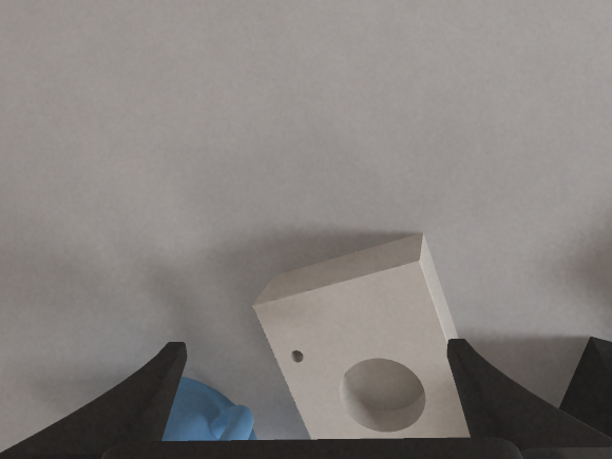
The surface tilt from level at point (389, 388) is 0°.
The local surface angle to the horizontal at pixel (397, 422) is 90°.
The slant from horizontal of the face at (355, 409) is 90°.
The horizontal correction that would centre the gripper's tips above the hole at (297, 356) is 0.03m.
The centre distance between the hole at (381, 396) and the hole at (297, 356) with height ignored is 0.03m.
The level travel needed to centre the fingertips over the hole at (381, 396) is 0.04m.
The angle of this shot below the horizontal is 68°.
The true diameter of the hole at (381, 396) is 0.03m.
